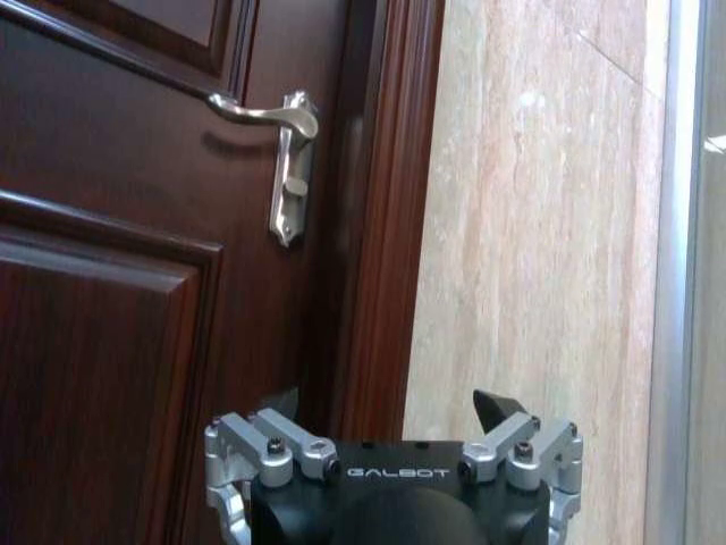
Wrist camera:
| deeper object, pixel (678,178) vs the silver door handle at (297,120) | pixel (678,178) |
| dist the silver door handle at (297,120) to pixel (359,399) | 23.7 centimeters |
| lens-to-pixel (125,372) distance | 37.5 centimeters |
